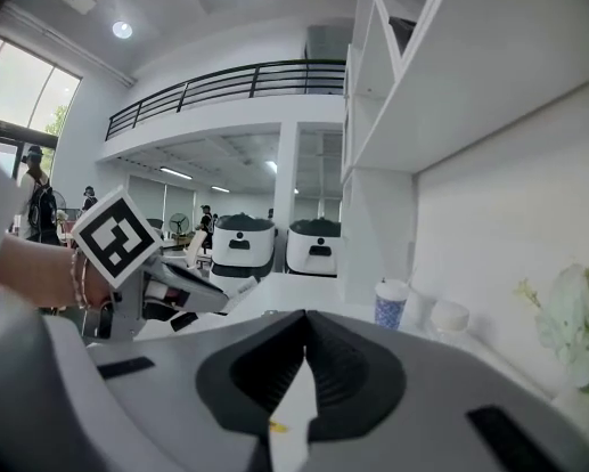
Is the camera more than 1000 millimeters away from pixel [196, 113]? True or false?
True
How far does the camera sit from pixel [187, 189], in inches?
That's 198.0 inches.
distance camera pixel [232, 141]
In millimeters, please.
Pixel [232, 141] sits about 3100 millimeters away.
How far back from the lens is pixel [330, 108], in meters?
Somewhere near 1.897 meters.
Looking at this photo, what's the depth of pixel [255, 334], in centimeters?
Approximately 7.9 centimeters.
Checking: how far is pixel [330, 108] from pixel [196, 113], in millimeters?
Approximately 2157 millimeters.
